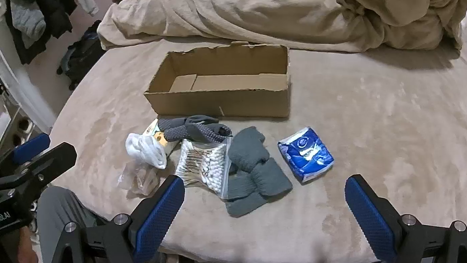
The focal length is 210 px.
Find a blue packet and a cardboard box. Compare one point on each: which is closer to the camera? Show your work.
Blue packet: pixel (304, 151), depth: about 29.0 cm
Cardboard box: pixel (238, 79), depth: about 41.5 cm
Comparison: 29.0 < 41.5
Closer: blue packet
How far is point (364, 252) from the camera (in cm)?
21.8
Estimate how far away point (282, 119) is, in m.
0.349
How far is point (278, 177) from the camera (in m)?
0.267
